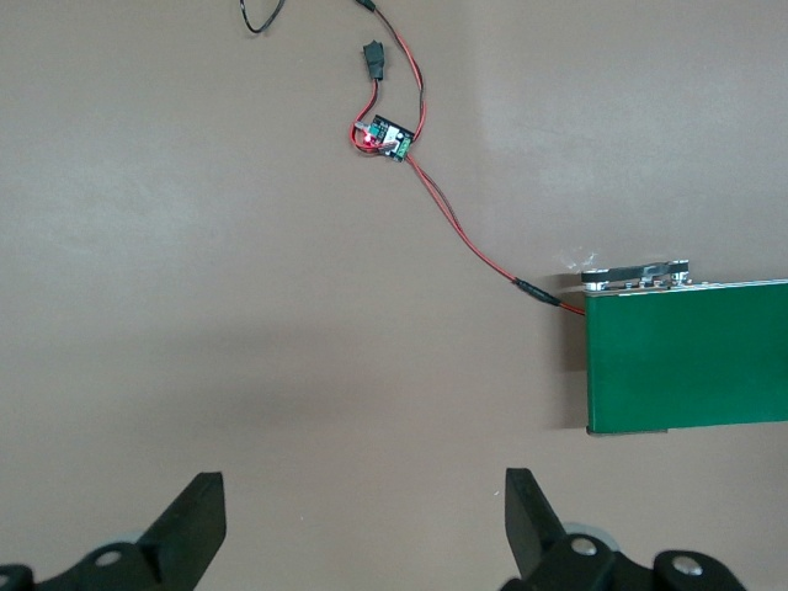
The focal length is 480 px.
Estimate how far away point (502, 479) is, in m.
0.591
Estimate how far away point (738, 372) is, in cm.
49.0
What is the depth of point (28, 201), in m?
0.564
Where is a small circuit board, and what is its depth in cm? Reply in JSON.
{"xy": [384, 132], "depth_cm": 53.1}
